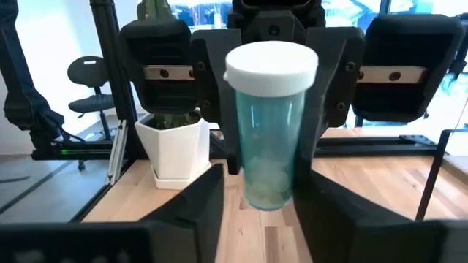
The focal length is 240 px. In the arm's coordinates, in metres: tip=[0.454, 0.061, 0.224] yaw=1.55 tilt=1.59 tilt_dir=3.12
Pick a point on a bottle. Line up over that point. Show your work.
Bottle: pixel (269, 131)
Spot straight below the gripper: (261, 171)
Gap right in the image ~ 0.001 m
Gap up in the image ~ -0.017 m, after correcting for the viewing angle (in raw pixels, the point is above the landing spot)
Image right, in the arm's axes = (cos(yaw), sin(yaw)) = (cos(1.55), sin(1.55)) = (0.021, 1.000)
Image up, in the arm's axes = (-sin(yaw), cos(yaw)) = (-1.000, 0.021)
Move = gap right * image right + gap up * image up = 0.001 * (0.021, 1.000) + (-0.017) * (-1.000, 0.021) = (0.017, 0.001) m
Target = tip + move = (0.454, 0.061) + (0.017, 0.001) = (0.471, 0.062) m
Distance to move = sqrt(0.017**2 + 0.001**2) = 0.017 m
Lined up before moving (within 0.02 m)? 0.017 < 0.02, so yes
